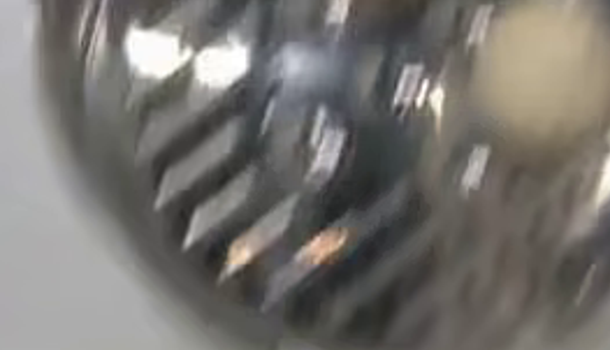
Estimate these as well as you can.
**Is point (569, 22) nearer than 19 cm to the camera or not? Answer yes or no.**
No

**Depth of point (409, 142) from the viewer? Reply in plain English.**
38.3 cm from the camera.

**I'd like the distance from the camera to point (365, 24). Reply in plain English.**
Estimated at 39.9 cm.

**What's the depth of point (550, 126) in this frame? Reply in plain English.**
Maybe 35.9 cm.

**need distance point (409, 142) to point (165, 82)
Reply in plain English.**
The distance is about 12.2 cm.

